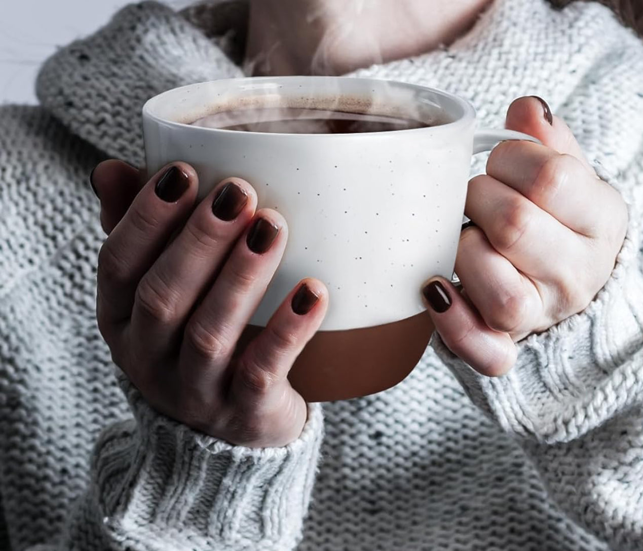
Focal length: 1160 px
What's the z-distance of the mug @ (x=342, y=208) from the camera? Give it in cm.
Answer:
38.5 cm
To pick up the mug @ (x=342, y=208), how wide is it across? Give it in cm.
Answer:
11.3 cm
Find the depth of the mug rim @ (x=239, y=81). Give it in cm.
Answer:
44.3 cm
